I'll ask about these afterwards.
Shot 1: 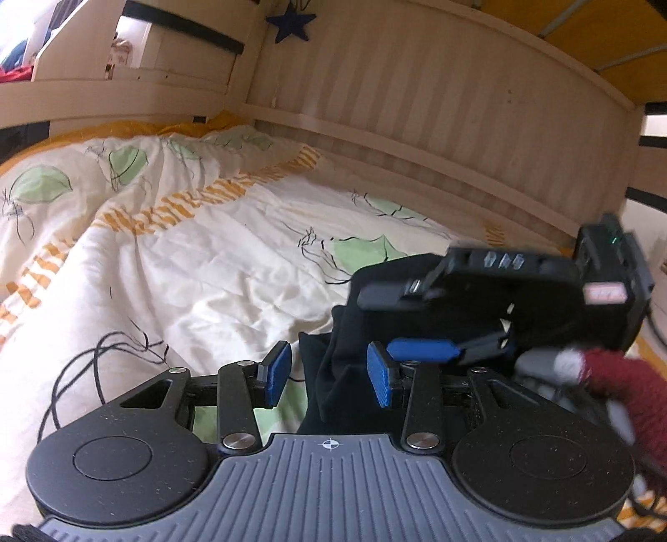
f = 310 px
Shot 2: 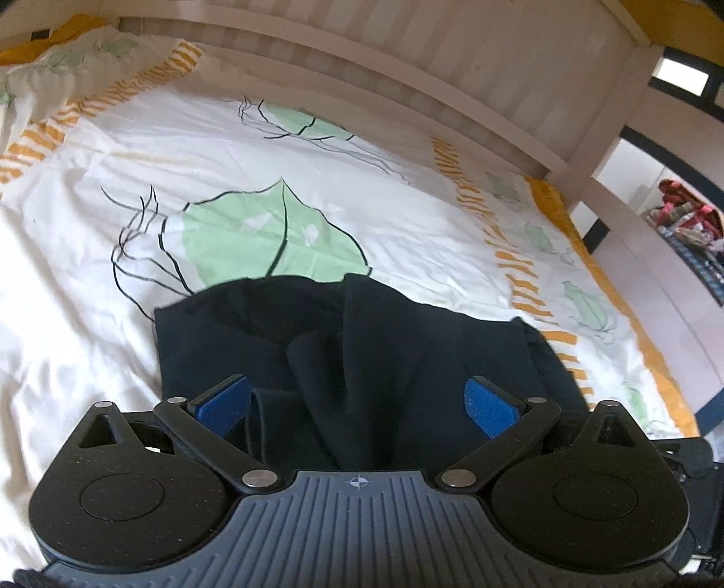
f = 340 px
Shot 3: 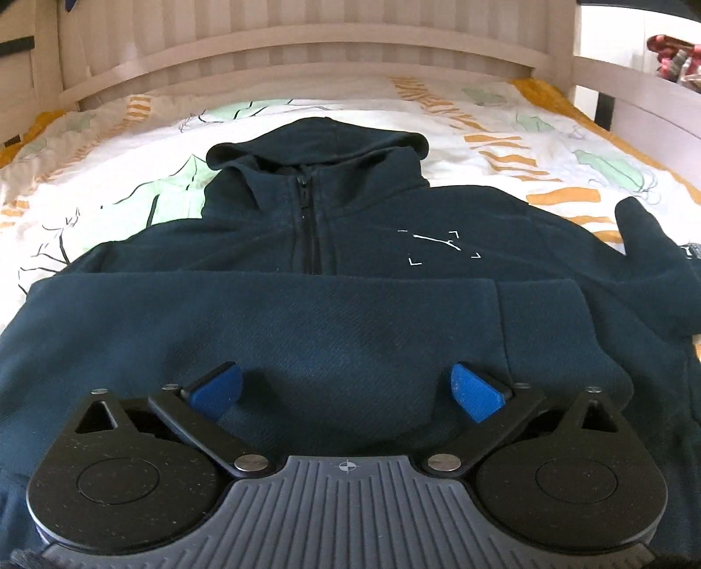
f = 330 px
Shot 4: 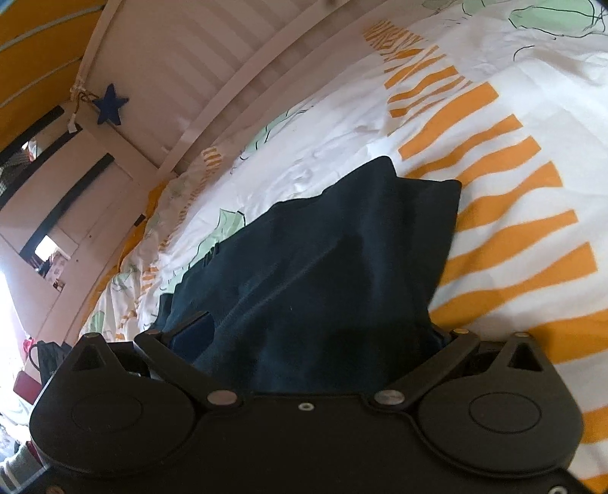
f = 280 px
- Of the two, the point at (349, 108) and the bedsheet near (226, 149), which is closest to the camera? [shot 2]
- Depth-wise, of the point at (349, 108) and the bedsheet near (226, 149), the nearer is the bedsheet near (226, 149).
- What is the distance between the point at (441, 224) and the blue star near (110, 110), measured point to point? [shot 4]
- distance from the point at (441, 224) to the blue star near (110, 110) is roughly 167.7 centimeters
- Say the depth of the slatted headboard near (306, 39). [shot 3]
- The slatted headboard near (306, 39) sits 79.9 centimeters from the camera.
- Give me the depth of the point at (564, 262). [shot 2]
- The distance from the camera to the point at (564, 262) is 77.3 centimeters.
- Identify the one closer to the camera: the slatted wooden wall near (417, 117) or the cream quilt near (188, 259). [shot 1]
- Of the slatted wooden wall near (417, 117) and the cream quilt near (188, 259), the shallower in depth is the cream quilt.
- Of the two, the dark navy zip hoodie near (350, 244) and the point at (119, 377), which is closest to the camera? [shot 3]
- Between the point at (119, 377) and the dark navy zip hoodie near (350, 244), the nearer to the camera turns out to be the point at (119, 377).
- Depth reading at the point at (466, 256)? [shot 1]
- The estimated depth of the point at (466, 256) from the camera is 13.8 centimeters.
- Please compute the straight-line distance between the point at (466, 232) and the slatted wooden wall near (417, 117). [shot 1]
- A string stretched from the point at (466, 232) to the slatted wooden wall near (417, 117) would measure 59.8 centimeters.
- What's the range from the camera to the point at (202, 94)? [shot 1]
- From where the picture was taken, the point at (202, 94) is about 107.2 centimeters away.
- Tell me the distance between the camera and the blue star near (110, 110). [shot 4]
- Along the camera's viewing axis, the blue star near (110, 110) is 112.3 centimeters out.
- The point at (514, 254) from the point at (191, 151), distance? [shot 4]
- The estimated distance from the point at (191, 151) to the point at (514, 254) is 146.5 centimeters.
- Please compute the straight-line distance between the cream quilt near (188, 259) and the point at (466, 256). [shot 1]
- The distance from the cream quilt near (188, 259) to the point at (466, 256) is 40.4 centimeters.
